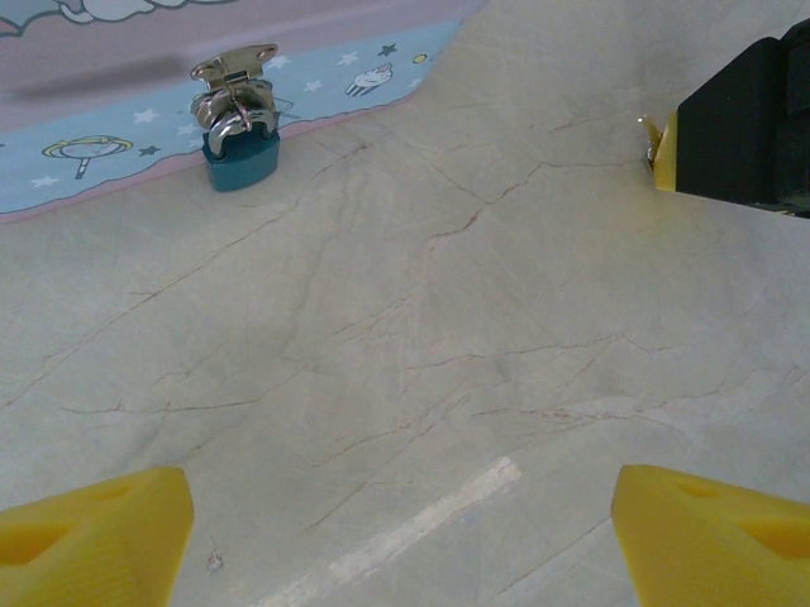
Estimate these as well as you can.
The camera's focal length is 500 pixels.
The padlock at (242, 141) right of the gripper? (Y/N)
N

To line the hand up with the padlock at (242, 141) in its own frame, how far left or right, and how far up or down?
It's 4.9cm left and 5.1cm up in the gripper's frame.

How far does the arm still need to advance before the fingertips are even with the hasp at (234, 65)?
6.8cm along the approach axis.

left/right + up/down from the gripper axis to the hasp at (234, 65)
To center the hasp at (234, 65) on the tool axis, the gripper moves 4.1cm left and 7.2cm up.

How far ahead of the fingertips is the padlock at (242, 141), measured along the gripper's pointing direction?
Around 9.4cm forward.

